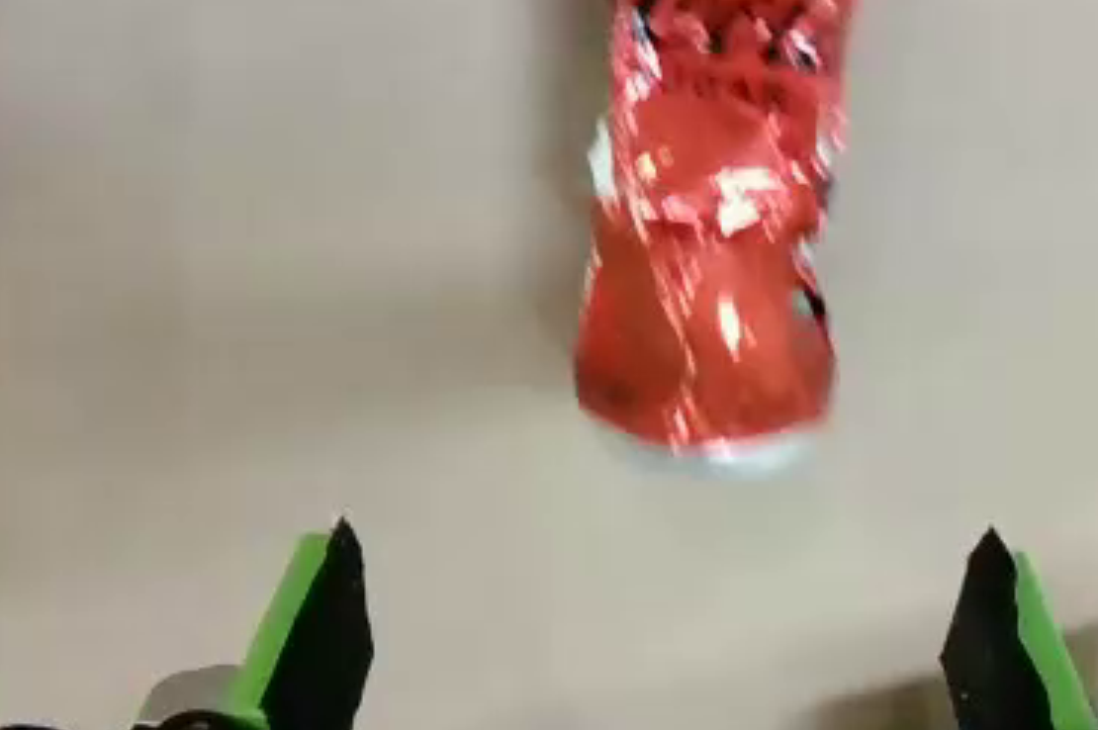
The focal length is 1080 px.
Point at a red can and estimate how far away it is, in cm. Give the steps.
Position in the image: (722, 111)
Edges: (610, 102), (840, 119)
Size in the image = √((840 − 610)² + (119 − 102)²) = 231 px
Real size ≈ 4.2 cm
Depth = focal length × real size ÷ size in the image = 1080 × 4.2 ÷ 231 = 19.6 cm
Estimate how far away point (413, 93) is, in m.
0.21
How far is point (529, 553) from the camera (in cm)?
24.7
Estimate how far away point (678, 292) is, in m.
0.19
